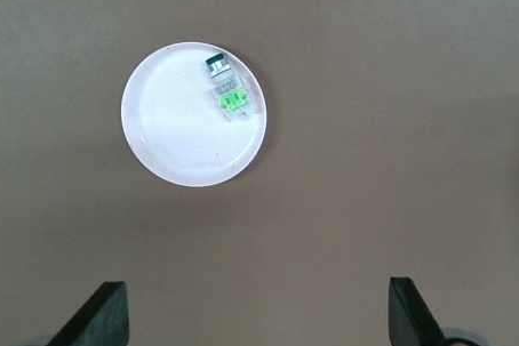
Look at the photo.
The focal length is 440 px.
Query: What planar move lines the claw up with the white plate at (177,130), no forward motion?
Result: 136 mm to the left, then 14 mm up.
Query: what's the forward distance to the white plate at (177,130) from the fingertips along the approach axis
Result: Roughly 415 mm.
